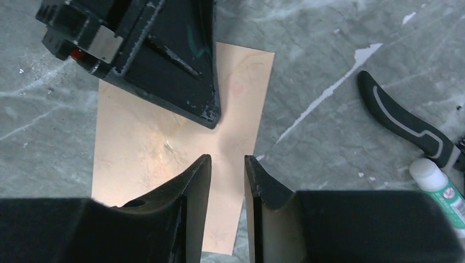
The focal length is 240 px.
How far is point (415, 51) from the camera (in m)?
0.169
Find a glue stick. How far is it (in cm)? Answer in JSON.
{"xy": [435, 183], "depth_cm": 17.5}
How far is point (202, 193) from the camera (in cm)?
11.5
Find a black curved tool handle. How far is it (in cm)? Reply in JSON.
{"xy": [391, 115], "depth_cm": 16.7}
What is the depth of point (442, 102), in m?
0.179
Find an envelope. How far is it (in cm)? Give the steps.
Location: (151, 142)
Opposite edges: (97, 121), (249, 154)
Size in pixels = √((249 - 97)² + (154 - 121)²) = 156 px
Real size ≈ 11.0 cm
Distance from the camera = focal length · real size / size in pixels = 240 · 11.0 / 156 = 16.9 cm
